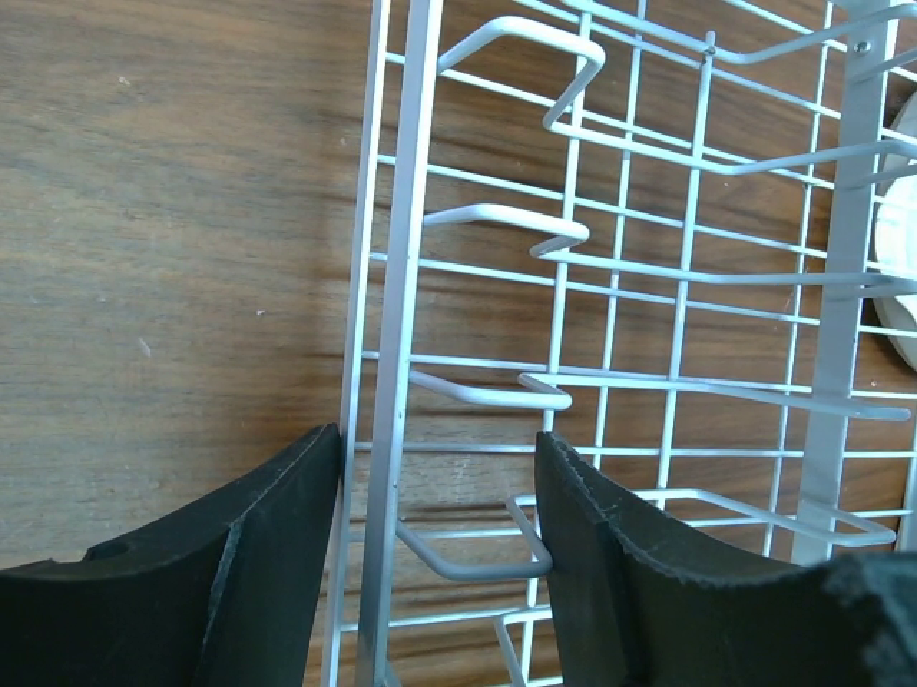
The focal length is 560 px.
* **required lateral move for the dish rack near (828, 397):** right
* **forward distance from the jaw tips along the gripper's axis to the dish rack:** 4 cm
